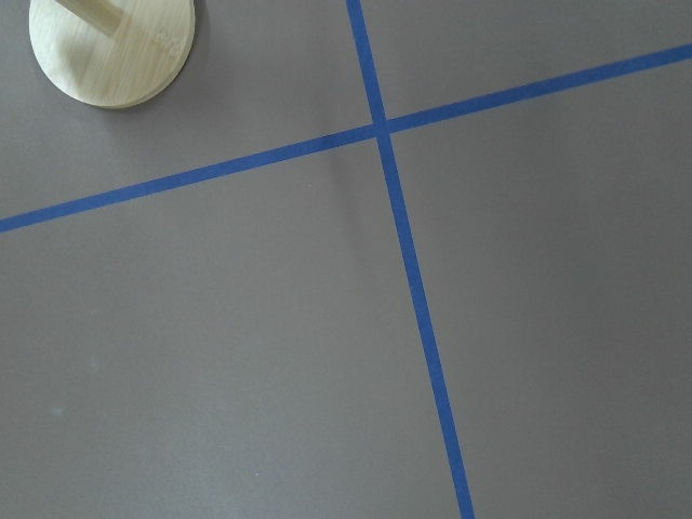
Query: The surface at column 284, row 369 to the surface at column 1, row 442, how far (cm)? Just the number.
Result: 24.9
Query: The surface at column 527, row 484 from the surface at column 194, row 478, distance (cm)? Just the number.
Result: 25.5
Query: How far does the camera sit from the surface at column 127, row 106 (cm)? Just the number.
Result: 37.6
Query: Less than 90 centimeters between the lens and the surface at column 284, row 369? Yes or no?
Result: yes
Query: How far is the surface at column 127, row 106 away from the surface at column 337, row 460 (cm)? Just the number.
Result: 31.1
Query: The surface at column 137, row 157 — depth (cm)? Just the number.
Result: 38.5
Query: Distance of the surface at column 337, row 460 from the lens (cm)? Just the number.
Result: 38.4
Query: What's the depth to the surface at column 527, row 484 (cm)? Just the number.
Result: 37.1
